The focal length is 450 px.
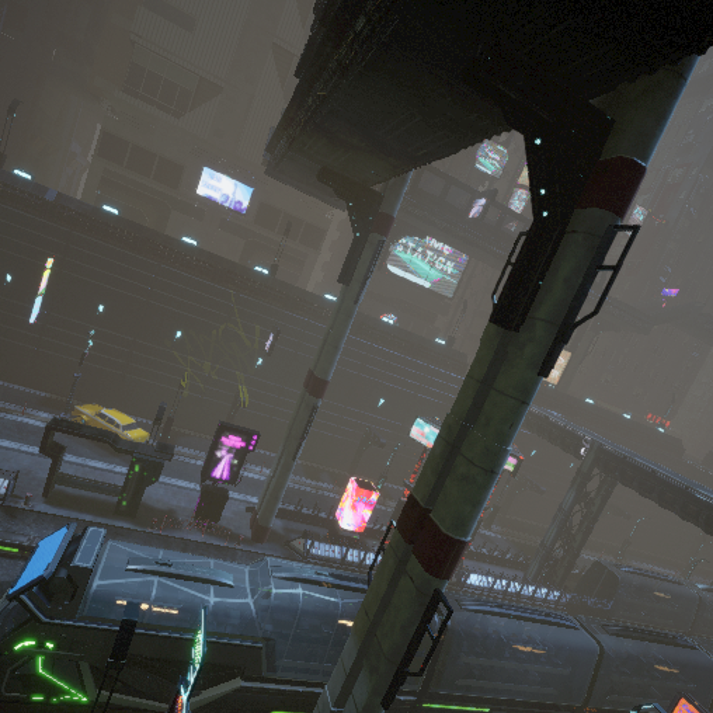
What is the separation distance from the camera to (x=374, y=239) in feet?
75.3

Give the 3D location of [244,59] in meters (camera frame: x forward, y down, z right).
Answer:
(44.87, -29.21, -11.13)

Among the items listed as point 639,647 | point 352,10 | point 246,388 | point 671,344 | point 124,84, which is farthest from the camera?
point 671,344

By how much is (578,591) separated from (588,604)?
99 cm

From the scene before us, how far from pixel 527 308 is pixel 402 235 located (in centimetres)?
3278

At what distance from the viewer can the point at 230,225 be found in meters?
47.7

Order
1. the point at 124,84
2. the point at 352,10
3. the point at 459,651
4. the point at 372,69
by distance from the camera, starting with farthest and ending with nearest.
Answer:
the point at 124,84
the point at 459,651
the point at 372,69
the point at 352,10

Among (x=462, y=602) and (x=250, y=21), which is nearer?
(x=462, y=602)

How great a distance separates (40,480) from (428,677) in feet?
68.3

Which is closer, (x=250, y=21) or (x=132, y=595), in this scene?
(x=132, y=595)

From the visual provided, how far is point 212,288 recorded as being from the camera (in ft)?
112

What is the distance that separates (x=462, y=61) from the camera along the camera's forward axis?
33.6ft

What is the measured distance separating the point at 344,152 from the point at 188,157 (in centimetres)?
3260

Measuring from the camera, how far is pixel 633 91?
33.0ft

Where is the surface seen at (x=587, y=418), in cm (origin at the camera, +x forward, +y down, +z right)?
(4901, 675, 2446)

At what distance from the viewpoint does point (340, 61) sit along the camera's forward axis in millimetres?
12923

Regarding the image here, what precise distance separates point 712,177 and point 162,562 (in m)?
72.8

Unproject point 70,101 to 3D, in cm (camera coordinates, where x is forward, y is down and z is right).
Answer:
(5087, -2910, -3282)

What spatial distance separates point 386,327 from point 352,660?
30.0 m

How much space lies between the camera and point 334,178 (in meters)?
22.5

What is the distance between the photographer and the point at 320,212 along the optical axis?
50.2 metres

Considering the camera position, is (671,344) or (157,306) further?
(671,344)

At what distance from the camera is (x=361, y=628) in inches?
486
